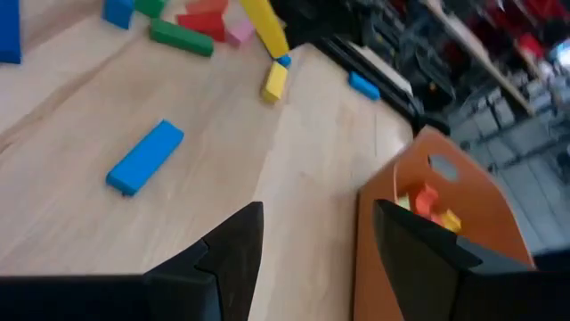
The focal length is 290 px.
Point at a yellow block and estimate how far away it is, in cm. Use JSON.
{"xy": [264, 13], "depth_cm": 21.7}
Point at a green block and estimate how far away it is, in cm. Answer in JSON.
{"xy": [169, 34], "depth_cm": 33.0}
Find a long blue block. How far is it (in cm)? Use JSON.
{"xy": [11, 48], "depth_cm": 22.5}
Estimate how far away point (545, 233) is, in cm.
332.1
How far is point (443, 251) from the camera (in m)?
0.07
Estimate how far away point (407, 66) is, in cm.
221.6
